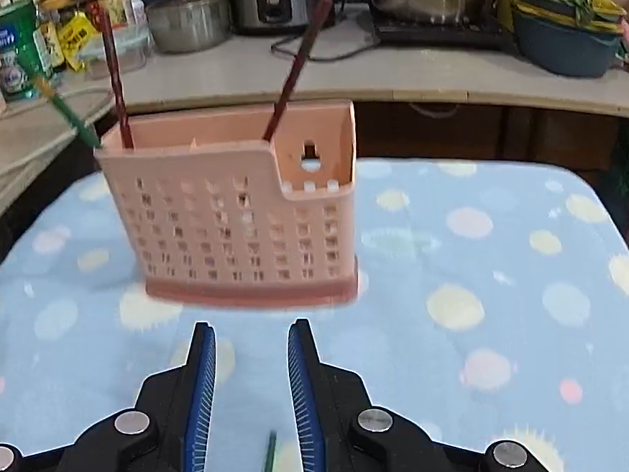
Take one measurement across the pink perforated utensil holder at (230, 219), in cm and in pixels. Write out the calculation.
True size ≈ 16.0 cm
Edges: (223, 108), (234, 306)
Size in pixels = √((234 - 223)² + (306 - 108)²) = 198 px
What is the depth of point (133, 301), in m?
0.391
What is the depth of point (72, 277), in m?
0.428
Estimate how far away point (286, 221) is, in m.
0.312
